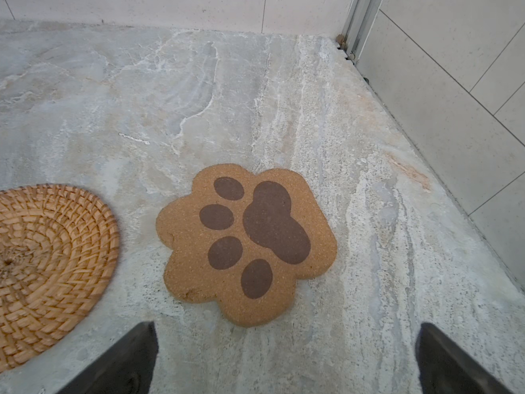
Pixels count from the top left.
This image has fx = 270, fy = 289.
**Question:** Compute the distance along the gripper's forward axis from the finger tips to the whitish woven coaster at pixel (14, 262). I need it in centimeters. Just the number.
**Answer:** 6.1

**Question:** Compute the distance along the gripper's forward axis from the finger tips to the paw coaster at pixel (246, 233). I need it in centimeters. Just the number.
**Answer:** 9.6

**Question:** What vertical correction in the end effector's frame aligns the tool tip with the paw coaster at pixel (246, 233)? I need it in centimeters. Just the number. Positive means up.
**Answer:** -2.7

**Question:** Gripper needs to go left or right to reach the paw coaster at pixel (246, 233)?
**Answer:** left

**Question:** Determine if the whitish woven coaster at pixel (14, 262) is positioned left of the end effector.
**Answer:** Yes

